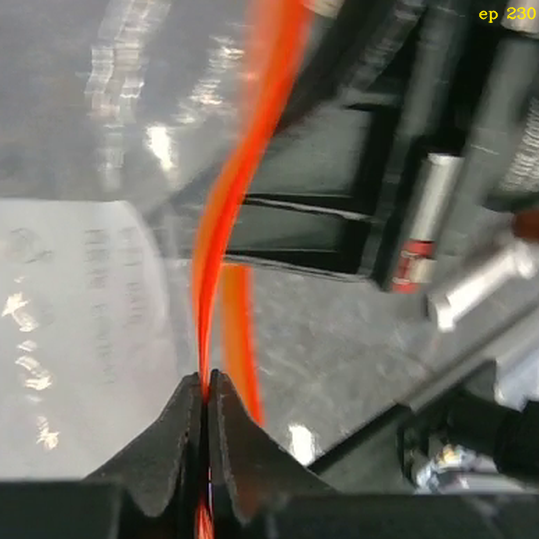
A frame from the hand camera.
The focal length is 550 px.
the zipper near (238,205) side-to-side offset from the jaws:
Right: 1.1 cm
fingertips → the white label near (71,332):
16.9 cm
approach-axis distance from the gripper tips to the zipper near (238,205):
6.9 cm
